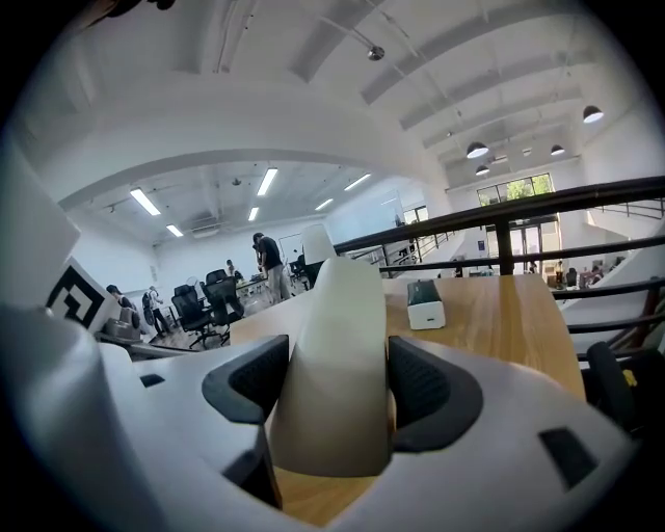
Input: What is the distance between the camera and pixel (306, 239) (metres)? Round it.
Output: 0.74
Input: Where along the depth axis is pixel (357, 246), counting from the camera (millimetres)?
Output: 1109
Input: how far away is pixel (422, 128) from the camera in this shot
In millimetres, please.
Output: 3098
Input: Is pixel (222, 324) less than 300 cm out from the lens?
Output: Yes
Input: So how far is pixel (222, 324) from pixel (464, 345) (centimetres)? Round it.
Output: 278
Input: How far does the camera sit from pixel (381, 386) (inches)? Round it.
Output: 3
